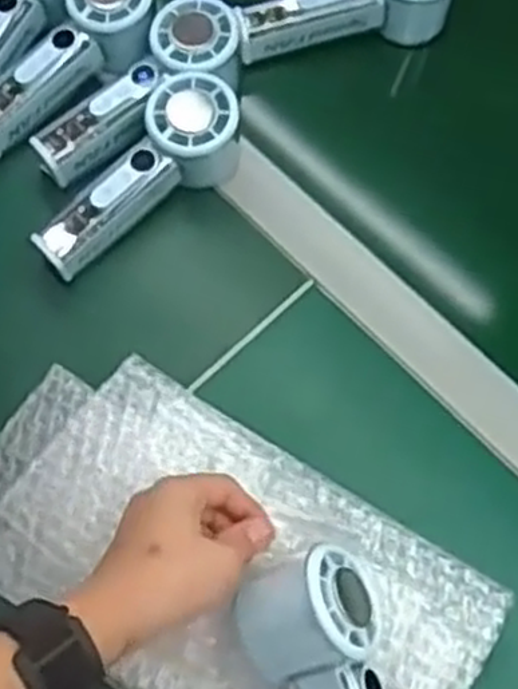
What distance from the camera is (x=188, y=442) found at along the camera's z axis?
0.559m

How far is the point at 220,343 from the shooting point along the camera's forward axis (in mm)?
635

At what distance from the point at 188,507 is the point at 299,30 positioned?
13.71 inches

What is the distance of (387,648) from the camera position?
1.765ft

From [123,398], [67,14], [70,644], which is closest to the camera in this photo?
[70,644]

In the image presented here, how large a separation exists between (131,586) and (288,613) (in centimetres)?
8.4

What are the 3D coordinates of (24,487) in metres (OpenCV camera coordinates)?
(-0.134, 0.081, 0.548)

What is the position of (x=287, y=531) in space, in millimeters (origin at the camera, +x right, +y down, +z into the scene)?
(14, 100, 532)

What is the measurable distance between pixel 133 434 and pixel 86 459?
0.100 feet

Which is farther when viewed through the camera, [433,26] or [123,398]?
[433,26]

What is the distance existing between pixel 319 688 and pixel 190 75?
360 mm

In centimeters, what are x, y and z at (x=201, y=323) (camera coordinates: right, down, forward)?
(-3.9, -1.5, 64.2)

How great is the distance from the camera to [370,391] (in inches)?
24.15

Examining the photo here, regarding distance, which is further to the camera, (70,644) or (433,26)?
(433,26)

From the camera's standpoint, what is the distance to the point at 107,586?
0.450 meters

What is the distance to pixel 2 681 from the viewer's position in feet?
1.306

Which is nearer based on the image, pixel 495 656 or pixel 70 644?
pixel 70 644

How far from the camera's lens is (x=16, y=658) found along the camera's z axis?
40.6 centimetres

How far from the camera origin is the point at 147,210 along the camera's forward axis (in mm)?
625

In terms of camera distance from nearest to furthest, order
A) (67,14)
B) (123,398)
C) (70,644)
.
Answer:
(70,644) < (123,398) < (67,14)

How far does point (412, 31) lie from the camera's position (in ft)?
2.297

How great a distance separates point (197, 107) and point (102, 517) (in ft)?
0.831

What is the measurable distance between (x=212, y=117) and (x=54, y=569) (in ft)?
0.926
